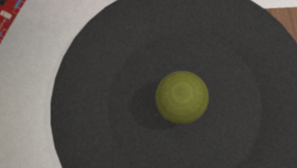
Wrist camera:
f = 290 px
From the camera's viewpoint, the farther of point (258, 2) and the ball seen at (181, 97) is point (258, 2).
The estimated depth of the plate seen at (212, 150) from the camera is 24.2 cm.
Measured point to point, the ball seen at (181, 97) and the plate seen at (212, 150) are 6.3 cm apart.
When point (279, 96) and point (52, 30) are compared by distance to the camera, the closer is point (279, 96).
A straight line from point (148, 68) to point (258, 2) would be 13.0 cm long.
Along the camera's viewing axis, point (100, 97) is 26.1 cm out.
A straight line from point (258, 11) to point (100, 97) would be 16.8 cm long.
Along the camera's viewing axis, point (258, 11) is 25.6 cm out.
